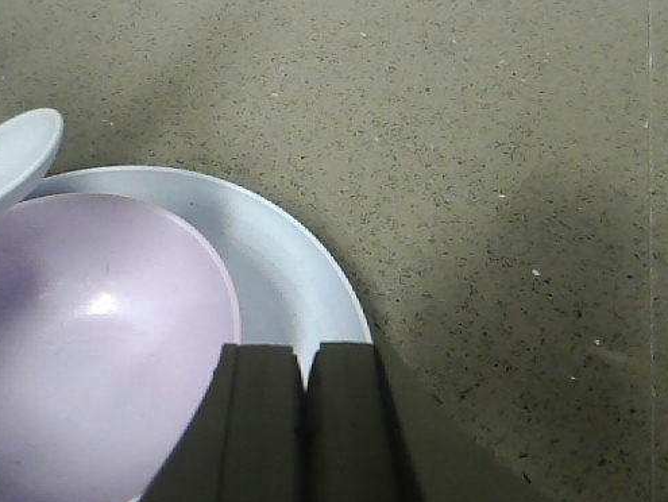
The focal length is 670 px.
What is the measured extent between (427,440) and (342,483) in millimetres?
12

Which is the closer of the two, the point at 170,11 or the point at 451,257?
the point at 451,257

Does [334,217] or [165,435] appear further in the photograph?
[334,217]

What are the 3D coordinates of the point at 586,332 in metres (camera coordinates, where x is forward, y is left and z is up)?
(0.326, -0.119, -0.038)

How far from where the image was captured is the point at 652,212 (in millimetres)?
370

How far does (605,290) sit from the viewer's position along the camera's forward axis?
340 mm

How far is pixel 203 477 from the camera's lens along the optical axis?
79 millimetres

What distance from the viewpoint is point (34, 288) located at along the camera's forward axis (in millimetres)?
287

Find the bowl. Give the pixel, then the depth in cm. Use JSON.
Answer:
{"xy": [35, 371], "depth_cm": 28.2}

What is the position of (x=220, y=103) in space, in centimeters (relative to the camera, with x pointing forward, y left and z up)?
(39.8, 6.8, 8.9)

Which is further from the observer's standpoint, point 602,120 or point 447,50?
point 447,50

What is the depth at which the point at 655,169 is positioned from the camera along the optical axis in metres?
0.388

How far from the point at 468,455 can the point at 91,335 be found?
24.2 cm

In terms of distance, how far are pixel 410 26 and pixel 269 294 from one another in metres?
0.235

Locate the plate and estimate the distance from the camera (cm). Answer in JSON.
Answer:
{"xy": [292, 277], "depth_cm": 31.1}

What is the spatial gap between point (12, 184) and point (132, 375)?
91 millimetres

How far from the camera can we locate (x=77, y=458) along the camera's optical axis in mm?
261

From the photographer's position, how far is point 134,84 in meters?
0.404

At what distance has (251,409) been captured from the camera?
9.3 centimetres
